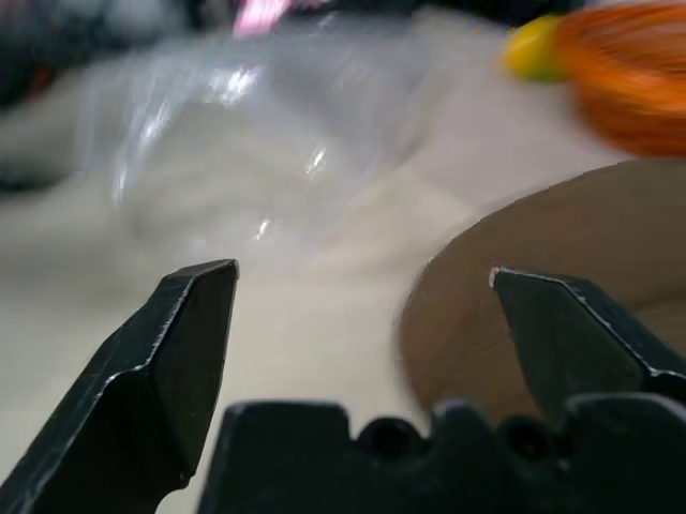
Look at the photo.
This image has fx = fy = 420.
The depth gap between pixel (285, 485) and the farther pixel (594, 360) is 2.4 centimeters.
Of the two, pixel (137, 349) and pixel (512, 297), the farther is pixel (512, 297).
Along the camera's viewing axis, pixel (595, 362) is 6.8 centimeters out.
From the viewpoint of this photo, pixel (549, 386) is 8.1 centimeters away.
